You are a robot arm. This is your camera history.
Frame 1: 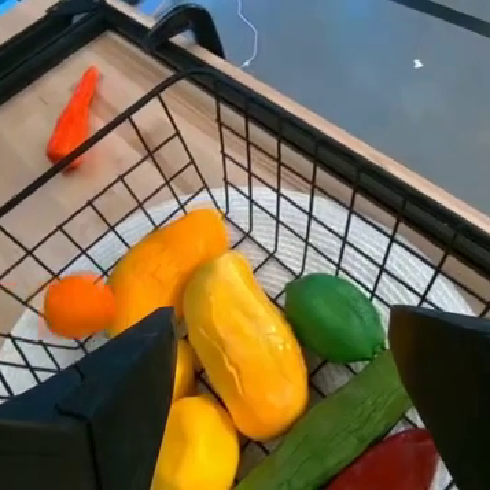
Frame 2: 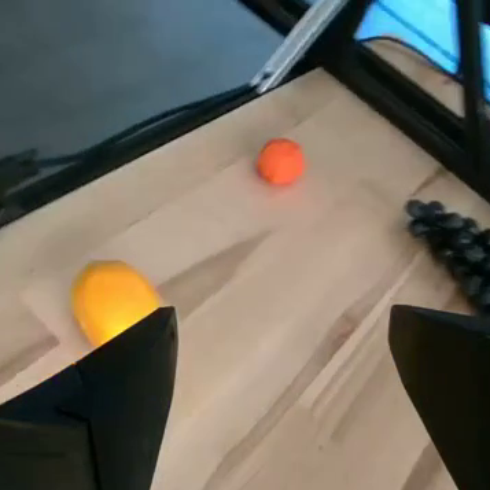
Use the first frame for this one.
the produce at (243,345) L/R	Left.
